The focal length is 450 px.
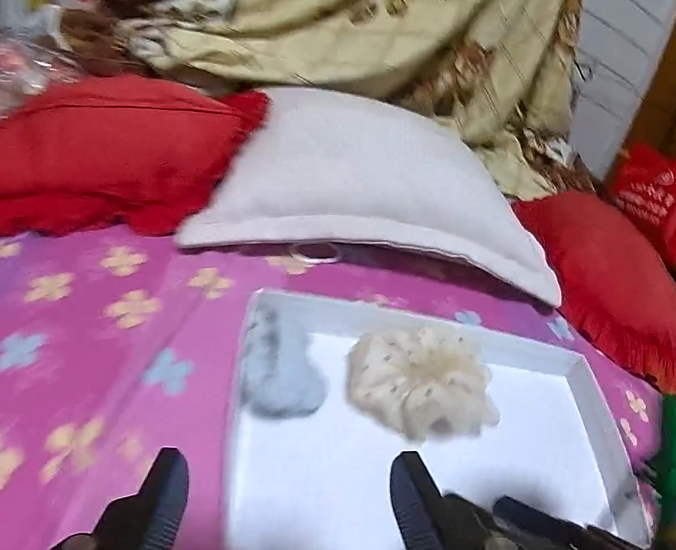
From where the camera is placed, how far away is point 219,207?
1.352 ft

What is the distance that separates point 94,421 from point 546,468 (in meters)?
0.351

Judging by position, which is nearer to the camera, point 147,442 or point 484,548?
point 484,548

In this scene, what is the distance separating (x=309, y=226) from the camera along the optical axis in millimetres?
426

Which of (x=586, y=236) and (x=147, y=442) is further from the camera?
(x=586, y=236)

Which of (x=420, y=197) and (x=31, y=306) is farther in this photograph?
(x=420, y=197)

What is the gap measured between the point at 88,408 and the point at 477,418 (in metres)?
0.277

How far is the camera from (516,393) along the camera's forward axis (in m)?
0.383

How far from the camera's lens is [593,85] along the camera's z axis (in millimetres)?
1067

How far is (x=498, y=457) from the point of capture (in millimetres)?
320

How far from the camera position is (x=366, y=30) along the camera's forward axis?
2.596 ft

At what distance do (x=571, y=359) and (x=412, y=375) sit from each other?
0.208 meters

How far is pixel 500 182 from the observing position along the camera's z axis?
0.899 m

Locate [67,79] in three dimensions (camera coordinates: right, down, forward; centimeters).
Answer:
(-45.1, -36.7, 63.7)

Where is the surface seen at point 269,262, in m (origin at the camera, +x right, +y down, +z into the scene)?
(-0.065, -0.012, 0.432)

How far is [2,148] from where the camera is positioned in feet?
1.249

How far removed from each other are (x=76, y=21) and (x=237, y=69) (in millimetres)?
354
